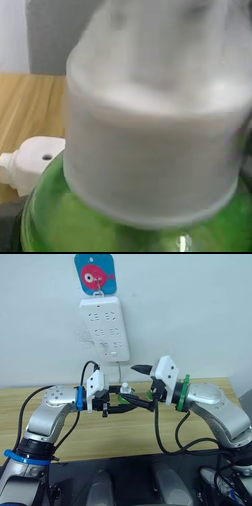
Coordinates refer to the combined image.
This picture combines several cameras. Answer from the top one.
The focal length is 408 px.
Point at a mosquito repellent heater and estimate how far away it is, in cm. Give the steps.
Position in the image: (36, 160)
Endpoints: (7, 184), (43, 136)
Apparent size = sqrt((43 - 7)^2 + (184 - 136)^2) = 60 px
Actual size: about 5.7 cm
Distance from the camera = focal length * actual size / apparent size = 408 * 5.7 / 60 = 38.8 cm
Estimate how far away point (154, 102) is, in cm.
5.0
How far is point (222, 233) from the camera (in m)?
0.061
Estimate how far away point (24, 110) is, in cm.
51.6
